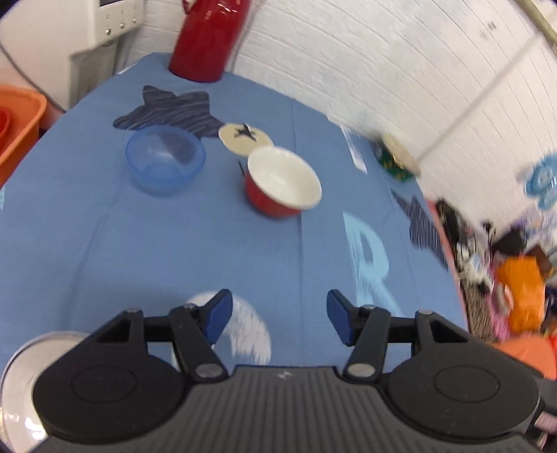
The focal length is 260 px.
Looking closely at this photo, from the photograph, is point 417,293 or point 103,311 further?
point 417,293

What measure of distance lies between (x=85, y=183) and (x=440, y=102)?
33.89 inches

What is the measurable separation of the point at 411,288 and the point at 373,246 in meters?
0.11

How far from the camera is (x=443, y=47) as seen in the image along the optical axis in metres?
0.47

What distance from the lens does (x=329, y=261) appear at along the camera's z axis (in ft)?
1.20

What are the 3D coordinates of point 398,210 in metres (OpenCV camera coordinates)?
(0.256, -0.047, 0.564)

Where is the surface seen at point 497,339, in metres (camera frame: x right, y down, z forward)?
(0.839, 0.432, 0.710)

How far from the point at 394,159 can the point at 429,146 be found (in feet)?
0.80

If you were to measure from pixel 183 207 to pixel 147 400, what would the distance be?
10.98 inches

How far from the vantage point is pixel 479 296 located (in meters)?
0.77

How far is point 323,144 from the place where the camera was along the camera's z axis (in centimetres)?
55.9

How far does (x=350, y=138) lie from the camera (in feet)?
2.19

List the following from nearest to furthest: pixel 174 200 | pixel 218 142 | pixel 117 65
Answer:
pixel 174 200
pixel 218 142
pixel 117 65

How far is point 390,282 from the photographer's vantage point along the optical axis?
409 mm

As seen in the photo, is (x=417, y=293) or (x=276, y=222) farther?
(x=417, y=293)

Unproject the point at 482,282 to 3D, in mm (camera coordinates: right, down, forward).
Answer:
(775, 205, 806)

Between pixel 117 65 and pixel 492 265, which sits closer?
pixel 117 65

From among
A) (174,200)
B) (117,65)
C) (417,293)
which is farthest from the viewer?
(117,65)

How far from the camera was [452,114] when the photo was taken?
0.64 meters

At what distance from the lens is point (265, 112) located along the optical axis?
52.4 cm

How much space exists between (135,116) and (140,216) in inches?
7.81

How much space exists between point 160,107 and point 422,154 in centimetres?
78.7

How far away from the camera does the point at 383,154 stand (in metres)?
0.65
